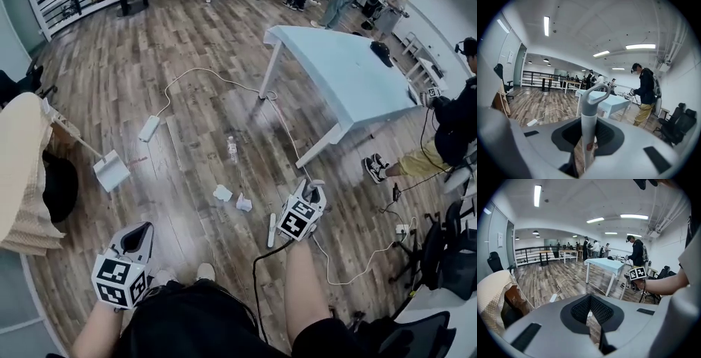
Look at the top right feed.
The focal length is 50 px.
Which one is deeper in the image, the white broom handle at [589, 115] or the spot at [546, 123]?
the spot at [546, 123]
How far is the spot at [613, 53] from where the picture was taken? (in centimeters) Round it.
337 cm
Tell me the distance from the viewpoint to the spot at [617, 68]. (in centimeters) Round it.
469 cm
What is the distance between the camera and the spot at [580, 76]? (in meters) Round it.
6.15 m
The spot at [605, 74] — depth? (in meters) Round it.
6.30 m
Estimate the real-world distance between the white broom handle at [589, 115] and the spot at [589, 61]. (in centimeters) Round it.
517 cm
